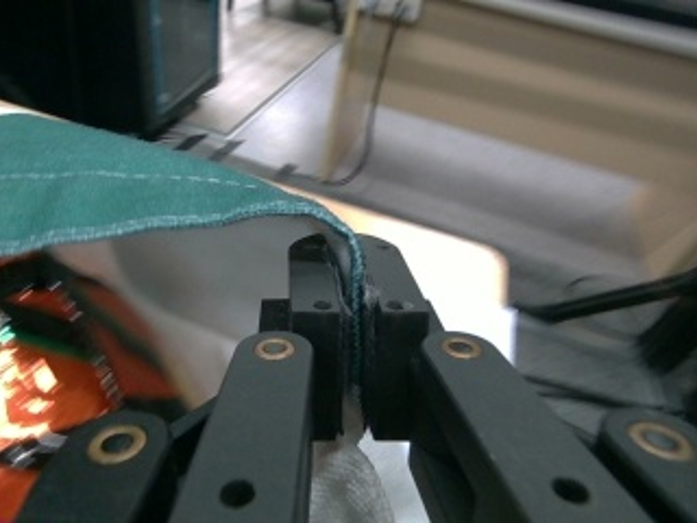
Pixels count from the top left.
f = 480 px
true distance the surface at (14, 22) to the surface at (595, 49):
1.6 m.
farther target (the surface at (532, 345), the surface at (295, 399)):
The surface at (532, 345).
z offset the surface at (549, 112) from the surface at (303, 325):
1.3 m.
